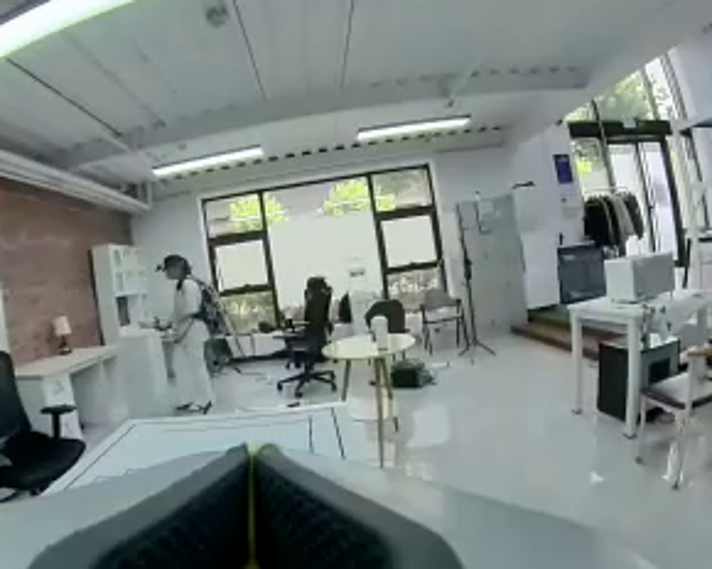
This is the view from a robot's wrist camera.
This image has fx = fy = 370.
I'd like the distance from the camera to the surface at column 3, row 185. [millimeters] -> Maybe 2230 millimeters.
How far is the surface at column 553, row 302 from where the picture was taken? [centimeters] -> Looks like 515 centimeters.
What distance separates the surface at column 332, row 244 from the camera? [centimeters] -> The surface at column 332, row 244 sits about 482 centimeters away.
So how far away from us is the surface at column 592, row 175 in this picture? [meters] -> It's roughly 5.34 meters from the lens.
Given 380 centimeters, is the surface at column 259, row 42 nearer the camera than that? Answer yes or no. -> Yes
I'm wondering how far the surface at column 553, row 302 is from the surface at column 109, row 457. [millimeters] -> Around 5537 millimeters.
